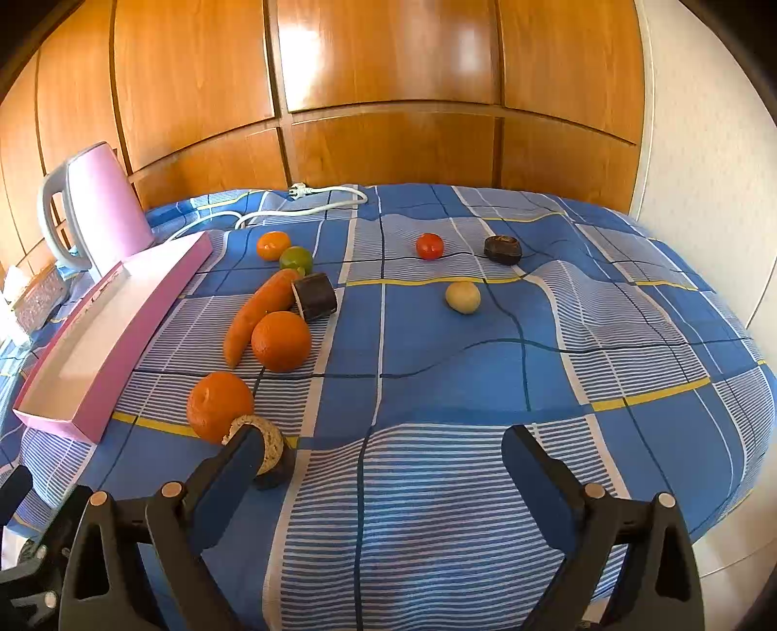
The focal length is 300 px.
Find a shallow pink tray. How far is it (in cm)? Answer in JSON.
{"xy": [160, 287], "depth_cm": 23.3}
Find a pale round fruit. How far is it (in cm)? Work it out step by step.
Position in the image: (463, 297)
Endpoints: (444, 297), (481, 297)
Span in the image = 481 - 444 = 37 px
True span ~ 2.8 cm
Distance = focal length * true span / span in the image = 300 * 2.8 / 37 = 22.7 cm
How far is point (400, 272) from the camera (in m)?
0.28
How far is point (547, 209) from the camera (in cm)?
38.9
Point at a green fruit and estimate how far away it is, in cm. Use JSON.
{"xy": [296, 260], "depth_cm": 26.6}
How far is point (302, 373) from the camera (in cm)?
18.6
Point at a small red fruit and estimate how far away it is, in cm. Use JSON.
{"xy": [430, 245], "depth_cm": 28.2}
